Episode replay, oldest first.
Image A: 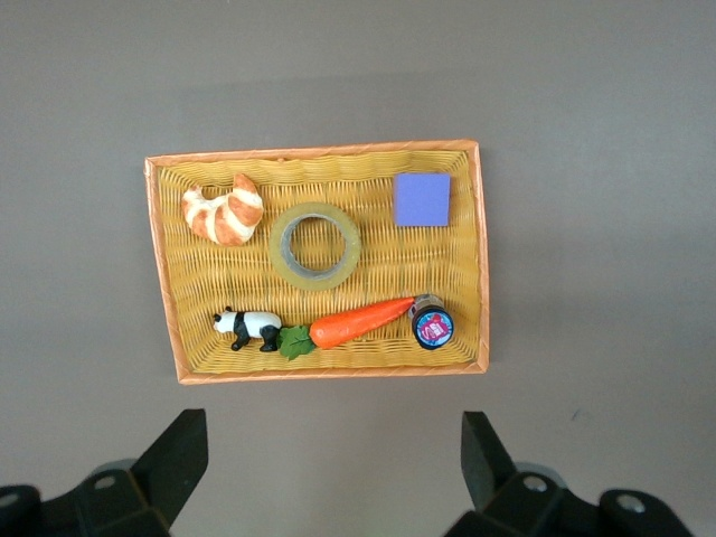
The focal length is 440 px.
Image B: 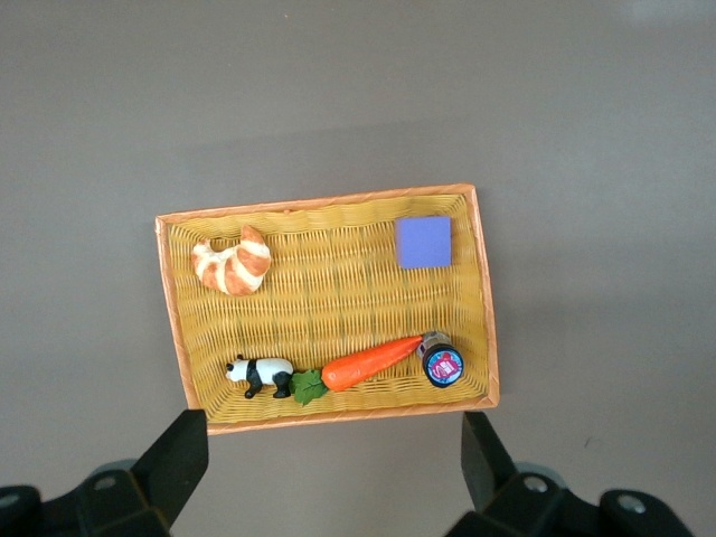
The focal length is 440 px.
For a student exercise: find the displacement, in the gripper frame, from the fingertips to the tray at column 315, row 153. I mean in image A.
45mm left, 171mm up and 358mm forward
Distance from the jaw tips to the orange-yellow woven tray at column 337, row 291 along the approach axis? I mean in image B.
Around 431mm
